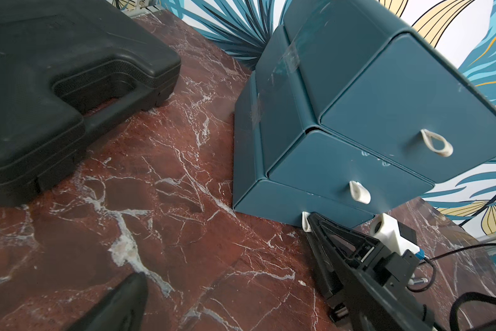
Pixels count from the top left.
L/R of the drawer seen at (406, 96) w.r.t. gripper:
right
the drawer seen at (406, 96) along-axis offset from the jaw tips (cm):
8.0
